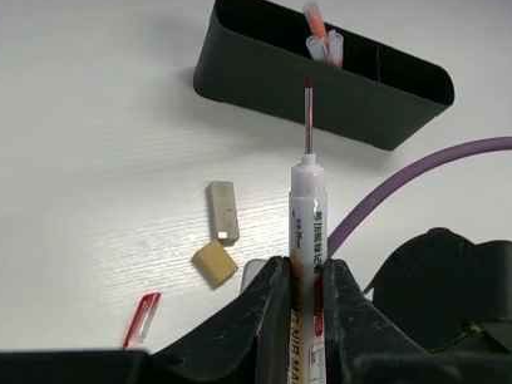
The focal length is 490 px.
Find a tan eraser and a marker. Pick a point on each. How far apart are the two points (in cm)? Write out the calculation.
Tan eraser: at (216, 264), depth ~ 39.9 cm
Marker: at (308, 176), depth ~ 13.5 cm
Gap across the image ~ 9.9 cm
Depth gap = 39.9 - 13.5 = 26.4 cm
Distance = sqrt(gap across the image**2 + depth gap**2) = sqrt(9.9**2 + 26.4**2) = 28.2 cm
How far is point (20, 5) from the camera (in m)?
0.42
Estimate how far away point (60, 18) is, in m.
0.43
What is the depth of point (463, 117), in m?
0.64
